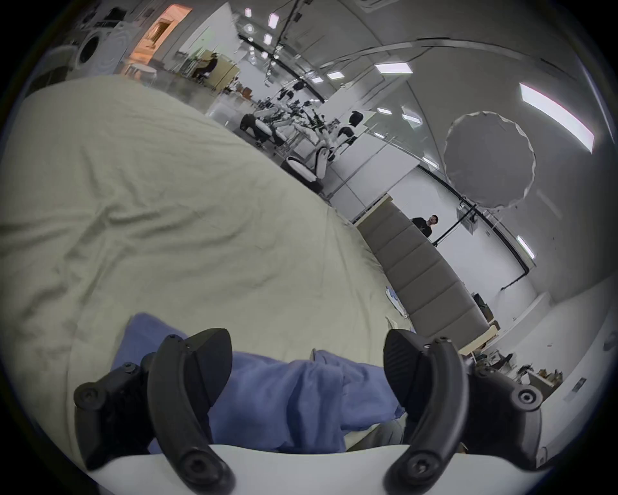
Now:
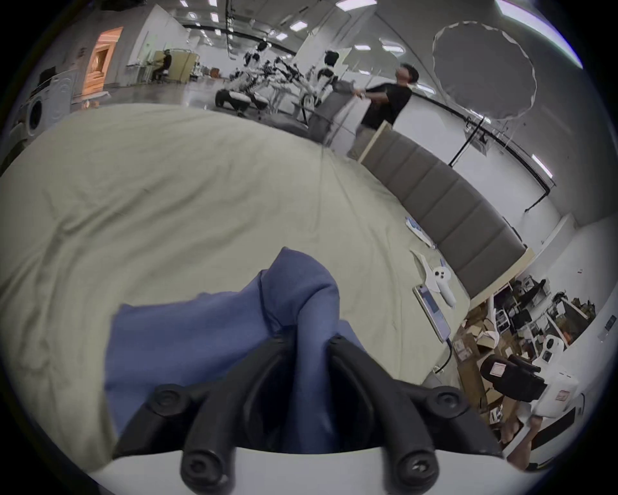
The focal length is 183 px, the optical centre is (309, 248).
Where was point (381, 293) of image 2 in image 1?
[360, 347]
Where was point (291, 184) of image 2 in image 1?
[304, 241]
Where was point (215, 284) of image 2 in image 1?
[251, 318]
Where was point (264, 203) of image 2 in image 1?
[285, 256]
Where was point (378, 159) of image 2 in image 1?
[373, 227]
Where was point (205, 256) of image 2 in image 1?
[244, 293]
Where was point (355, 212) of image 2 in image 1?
[348, 276]
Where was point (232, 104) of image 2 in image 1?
[255, 132]
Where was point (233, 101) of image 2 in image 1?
[256, 130]
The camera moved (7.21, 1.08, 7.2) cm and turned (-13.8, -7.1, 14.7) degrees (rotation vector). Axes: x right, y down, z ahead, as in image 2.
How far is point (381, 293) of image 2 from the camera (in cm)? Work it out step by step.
Match in image 1: (360, 347)
Lens distortion: too large to triangulate
Depth by eye ≈ 30.8 cm
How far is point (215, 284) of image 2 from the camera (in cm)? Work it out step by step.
Match in image 1: (251, 318)
Lens distortion: too large to triangulate
Depth by eye ≈ 17.8 cm
